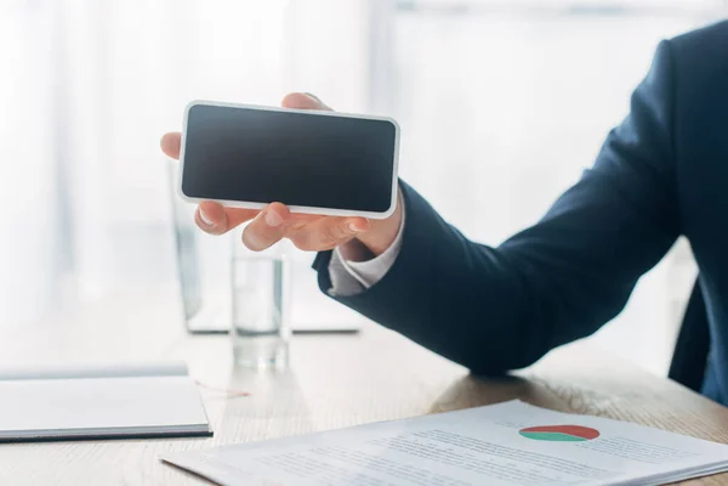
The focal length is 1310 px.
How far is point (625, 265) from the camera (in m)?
1.290
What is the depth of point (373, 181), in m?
0.991
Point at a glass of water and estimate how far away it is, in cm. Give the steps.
Pixel: (260, 310)
Endpoints: (259, 254), (261, 367)
Apparent size = sqrt((261 - 259)**2 + (367 - 254)**2) = 113 px
Physical size ~ 10.3 cm
Depth = focal length * physical size / apparent size = 1310 * 10.3 / 113 = 119.4 cm
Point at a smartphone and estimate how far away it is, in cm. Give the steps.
Pixel: (289, 159)
Endpoints: (182, 147), (396, 169)
Apparent size = sqrt((396 - 182)**2 + (169 - 147)**2) = 215 px
Physical size ~ 16.2 cm
Depth = focal length * physical size / apparent size = 1310 * 16.2 / 215 = 98.7 cm
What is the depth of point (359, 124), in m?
0.990
